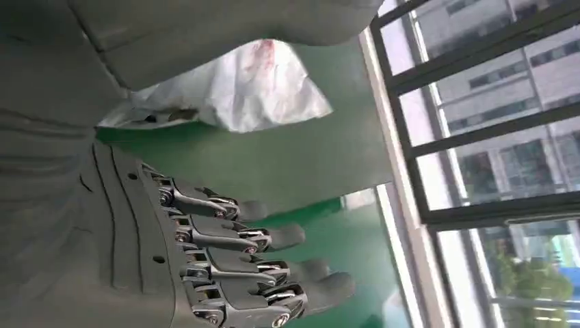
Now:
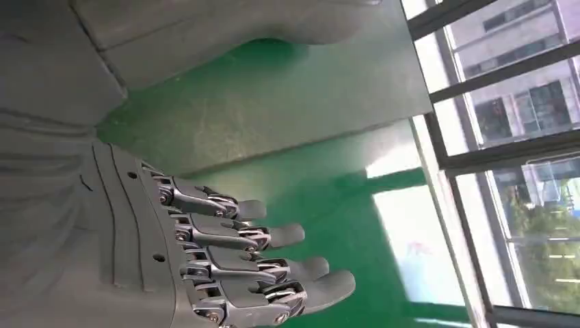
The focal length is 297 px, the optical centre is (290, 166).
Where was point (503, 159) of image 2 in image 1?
[487, 216]
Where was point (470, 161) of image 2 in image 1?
[453, 217]
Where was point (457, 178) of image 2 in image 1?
[439, 234]
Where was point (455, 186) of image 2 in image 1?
[437, 243]
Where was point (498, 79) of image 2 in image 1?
[481, 138]
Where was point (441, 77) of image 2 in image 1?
[425, 131]
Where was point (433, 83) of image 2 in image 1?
[416, 137]
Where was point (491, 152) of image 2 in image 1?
[474, 210]
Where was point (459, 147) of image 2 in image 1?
[442, 202]
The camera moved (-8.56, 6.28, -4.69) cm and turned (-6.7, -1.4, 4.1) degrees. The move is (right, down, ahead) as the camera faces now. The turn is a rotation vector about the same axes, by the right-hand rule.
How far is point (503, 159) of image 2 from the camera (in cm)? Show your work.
Match in image 1: (487, 216)
Lens distortion: small
With the camera's turn undone = (487, 216) rotated by (6.7, 1.4, -4.1) degrees = (497, 167)
Disparity in y = 167 - 159 = 8 px, too small to triangulate
Depth: about 238.2 cm
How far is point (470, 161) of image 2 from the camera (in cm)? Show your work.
Match in image 1: (453, 217)
Lens distortion: small
With the camera's turn undone = (453, 217) rotated by (6.7, 1.4, -4.1) degrees = (463, 170)
Disparity in y = 170 - 161 = 9 px, too small to triangulate
Depth: about 254.3 cm
